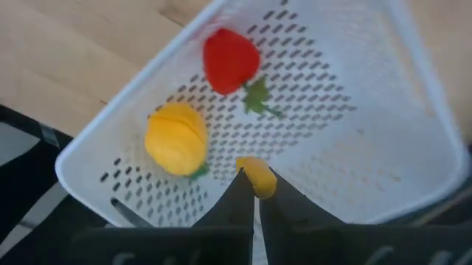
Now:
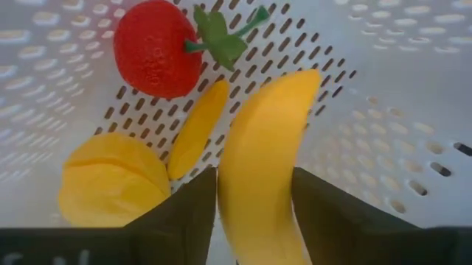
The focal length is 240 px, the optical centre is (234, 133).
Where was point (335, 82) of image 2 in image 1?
[338, 110]
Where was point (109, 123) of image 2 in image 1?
[179, 95]
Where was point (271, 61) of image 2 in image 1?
[298, 85]
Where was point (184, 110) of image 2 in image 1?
[231, 100]
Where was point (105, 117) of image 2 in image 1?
[178, 91]
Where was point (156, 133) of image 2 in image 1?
[207, 110]
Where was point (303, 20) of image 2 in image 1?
[328, 64]
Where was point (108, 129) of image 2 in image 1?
[177, 99]
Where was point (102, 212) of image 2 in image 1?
[170, 151]
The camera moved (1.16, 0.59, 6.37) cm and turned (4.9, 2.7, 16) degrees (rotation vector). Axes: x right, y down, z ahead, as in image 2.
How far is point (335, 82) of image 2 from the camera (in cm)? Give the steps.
Match in image 1: (338, 110)
Lens distortion: small
With the camera's turn undone = (338, 110) rotated by (-4.9, -2.7, -16) degrees = (317, 105)
Parallax in y = 105 - 82 = 23 px
Pixels from centre = 105 - 133 = -28 px
Depth = (focal length * move down - pixels from centre * move ahead) / parallax = (240 * 0.59 - (-28) * 6.37) / 23 = (141.6 - (-178.36)) / 23 = 319.96 / 23 = 13.9 cm
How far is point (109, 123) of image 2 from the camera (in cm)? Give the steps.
Match in image 1: (179, 95)
Lens distortion: small
With the camera's turn undone = (179, 95) rotated by (-4.9, -2.7, -16) degrees = (162, 133)
Parallax in x = 162 - 109 = 53 px
Pixels from centre = 162 - 234 = -72 px
Depth = (focal length * move right - pixels from centre * move ahead) / parallax = (240 * 1.16 - (-72) * 6.37) / 53 = (278.4 - (-458.64)) / 53 = 737.04 / 53 = 13.9 cm
